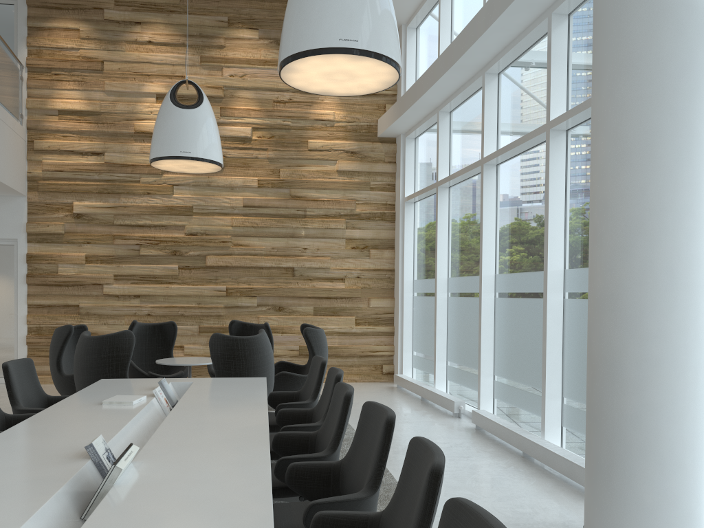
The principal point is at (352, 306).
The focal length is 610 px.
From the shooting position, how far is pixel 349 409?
141 inches

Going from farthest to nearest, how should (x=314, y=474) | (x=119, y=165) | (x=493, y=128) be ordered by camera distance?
(x=119, y=165) → (x=493, y=128) → (x=314, y=474)

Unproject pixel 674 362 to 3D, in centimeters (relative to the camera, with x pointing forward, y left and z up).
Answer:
(333, -176, -31)

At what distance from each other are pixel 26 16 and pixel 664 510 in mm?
11305

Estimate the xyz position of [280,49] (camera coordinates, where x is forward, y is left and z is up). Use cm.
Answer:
(420, 49, 177)

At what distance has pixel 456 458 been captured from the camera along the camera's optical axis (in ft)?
18.9

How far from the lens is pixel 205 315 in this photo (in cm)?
1036

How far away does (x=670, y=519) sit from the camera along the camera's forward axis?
3.35m

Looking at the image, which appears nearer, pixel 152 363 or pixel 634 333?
pixel 634 333

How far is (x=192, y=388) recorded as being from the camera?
16.8 ft

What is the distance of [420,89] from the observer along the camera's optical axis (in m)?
8.50

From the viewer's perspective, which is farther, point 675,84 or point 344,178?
point 344,178

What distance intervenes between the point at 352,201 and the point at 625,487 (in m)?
7.83

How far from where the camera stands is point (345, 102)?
10.6 meters

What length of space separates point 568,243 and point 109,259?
24.7 ft

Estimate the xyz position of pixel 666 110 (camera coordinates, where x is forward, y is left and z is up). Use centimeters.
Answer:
(331, -171, 107)

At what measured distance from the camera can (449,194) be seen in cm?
887

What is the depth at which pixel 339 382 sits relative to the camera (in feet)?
13.0

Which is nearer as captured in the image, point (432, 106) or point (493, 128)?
point (493, 128)

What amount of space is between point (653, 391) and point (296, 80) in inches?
123

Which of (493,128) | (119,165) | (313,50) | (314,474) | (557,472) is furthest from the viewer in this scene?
(119,165)

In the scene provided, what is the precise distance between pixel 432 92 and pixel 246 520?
23.9ft

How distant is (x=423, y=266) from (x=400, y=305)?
90 cm
